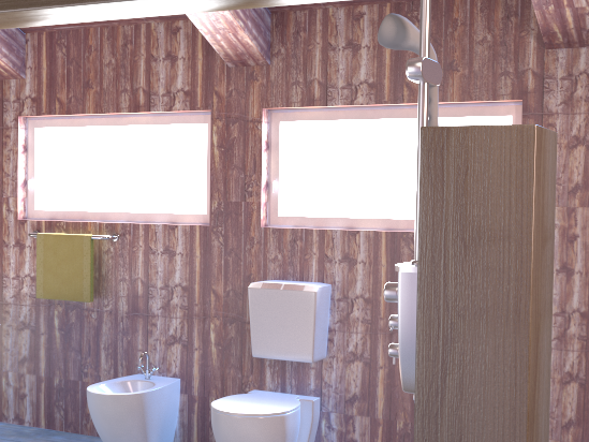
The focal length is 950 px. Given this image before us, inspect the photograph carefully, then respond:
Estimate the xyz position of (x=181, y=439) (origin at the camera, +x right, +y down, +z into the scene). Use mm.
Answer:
(-584, 1132, 4896)

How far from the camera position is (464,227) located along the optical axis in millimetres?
2119

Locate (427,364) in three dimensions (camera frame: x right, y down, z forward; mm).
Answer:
(301, 325, 2160)

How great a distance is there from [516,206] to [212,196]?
287 cm

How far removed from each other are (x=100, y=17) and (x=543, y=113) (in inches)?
74.4

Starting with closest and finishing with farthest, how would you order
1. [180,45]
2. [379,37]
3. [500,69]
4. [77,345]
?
[379,37] < [500,69] < [180,45] < [77,345]

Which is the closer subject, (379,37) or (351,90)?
(379,37)

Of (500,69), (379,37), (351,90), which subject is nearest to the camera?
(379,37)

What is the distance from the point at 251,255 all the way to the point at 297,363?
57cm

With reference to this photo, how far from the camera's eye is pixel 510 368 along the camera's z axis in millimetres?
2080

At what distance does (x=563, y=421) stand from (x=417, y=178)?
2.20 m

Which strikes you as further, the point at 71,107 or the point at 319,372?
the point at 71,107

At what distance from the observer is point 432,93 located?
2337 mm

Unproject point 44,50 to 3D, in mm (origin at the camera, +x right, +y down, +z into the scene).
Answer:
(-1382, -940, 5236)

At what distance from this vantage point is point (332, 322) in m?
4.53

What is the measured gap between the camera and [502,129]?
208 centimetres

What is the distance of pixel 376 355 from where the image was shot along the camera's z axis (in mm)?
4432

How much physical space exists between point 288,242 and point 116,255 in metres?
1.02

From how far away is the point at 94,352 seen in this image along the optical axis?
5.12 metres

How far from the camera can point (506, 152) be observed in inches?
81.8

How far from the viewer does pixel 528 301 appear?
206 cm

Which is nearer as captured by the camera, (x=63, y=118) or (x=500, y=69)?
(x=500, y=69)

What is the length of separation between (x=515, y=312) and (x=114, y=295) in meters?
3.32
